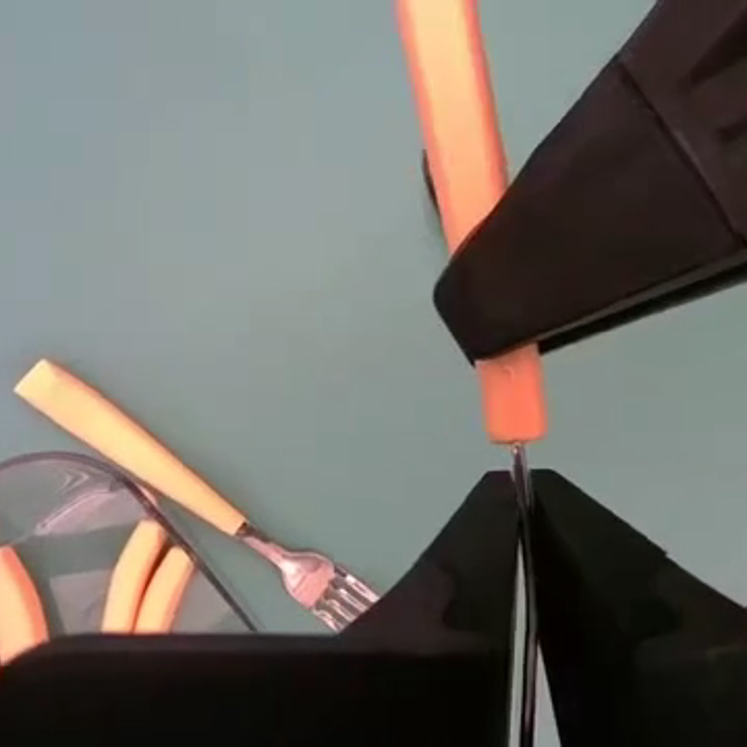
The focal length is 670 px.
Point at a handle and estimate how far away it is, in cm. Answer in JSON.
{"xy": [67, 401], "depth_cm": 28.0}
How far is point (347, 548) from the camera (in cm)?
32.3
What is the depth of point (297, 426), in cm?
32.2
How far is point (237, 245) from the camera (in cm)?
32.1
